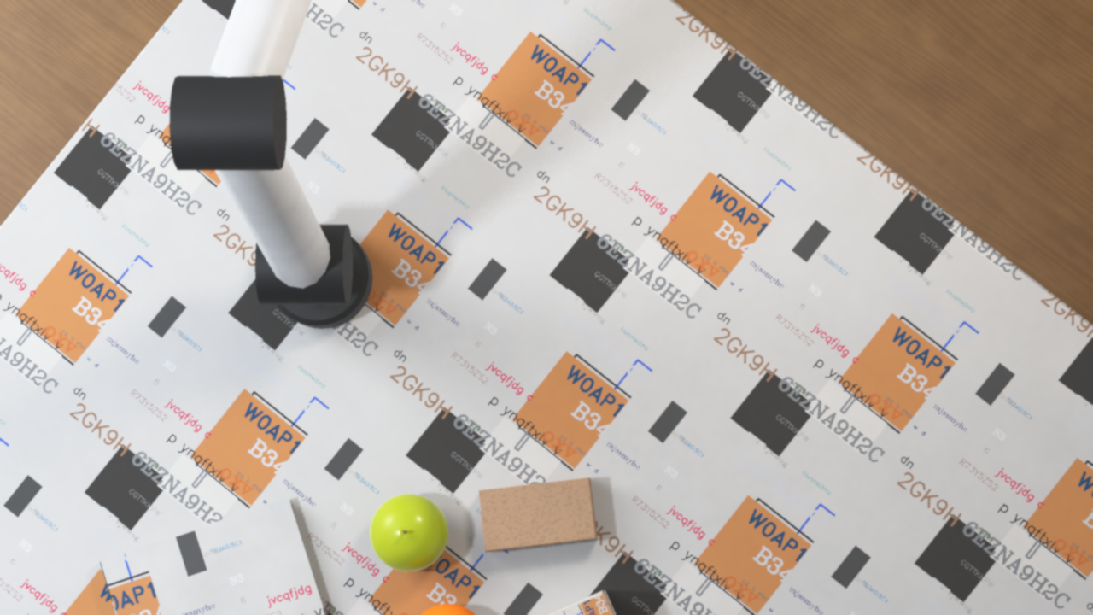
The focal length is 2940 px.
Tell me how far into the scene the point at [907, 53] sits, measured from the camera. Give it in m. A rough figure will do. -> Approx. 3.0 m
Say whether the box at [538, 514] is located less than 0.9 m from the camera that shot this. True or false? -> False
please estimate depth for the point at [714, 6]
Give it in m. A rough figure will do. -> Approx. 3.0 m
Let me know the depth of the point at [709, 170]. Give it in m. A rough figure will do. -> Approx. 2.3 m
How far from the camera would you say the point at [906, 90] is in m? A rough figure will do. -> Approx. 3.0 m
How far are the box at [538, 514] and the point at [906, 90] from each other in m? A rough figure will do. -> Approx. 0.9 m
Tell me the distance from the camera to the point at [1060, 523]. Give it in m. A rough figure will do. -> Approx. 2.3 m
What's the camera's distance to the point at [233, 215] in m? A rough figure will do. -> Approx. 2.3 m
